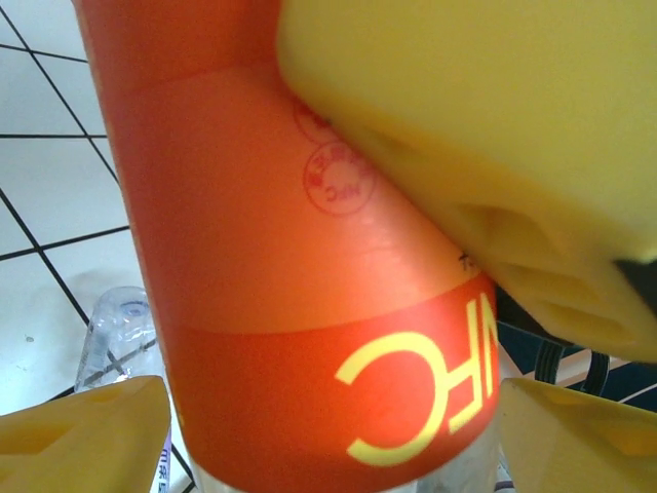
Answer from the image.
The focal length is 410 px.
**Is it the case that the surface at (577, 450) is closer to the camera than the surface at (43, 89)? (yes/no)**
yes

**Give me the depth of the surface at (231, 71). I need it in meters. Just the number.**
0.043

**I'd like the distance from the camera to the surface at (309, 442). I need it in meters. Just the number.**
0.061

